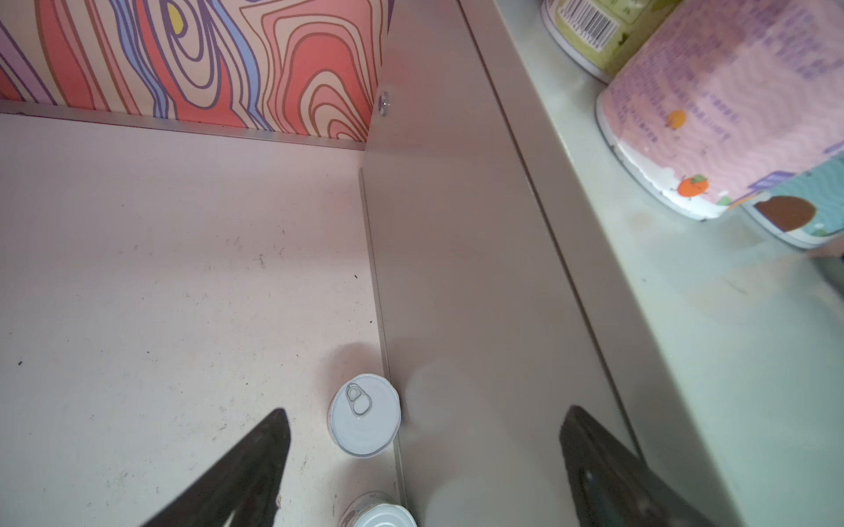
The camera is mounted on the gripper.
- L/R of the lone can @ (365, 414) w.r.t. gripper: Left.
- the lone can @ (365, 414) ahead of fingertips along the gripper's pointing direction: 0.149 metres.
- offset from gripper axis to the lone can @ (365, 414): 0.060 metres left, 0.189 metres down.
